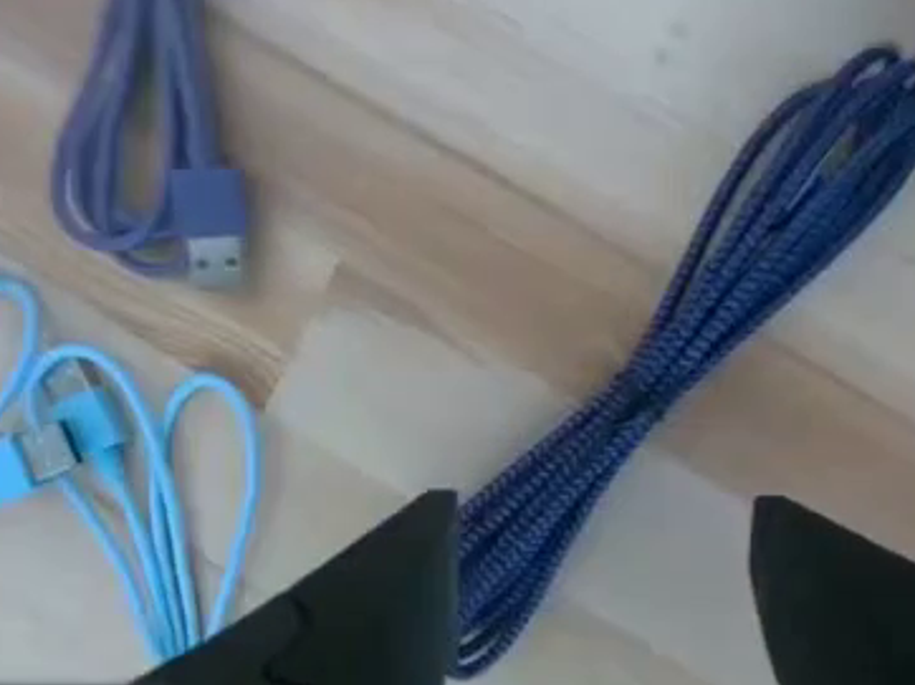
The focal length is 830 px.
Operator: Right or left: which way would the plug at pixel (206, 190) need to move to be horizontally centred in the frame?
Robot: right
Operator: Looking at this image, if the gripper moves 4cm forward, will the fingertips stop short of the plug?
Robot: Yep.
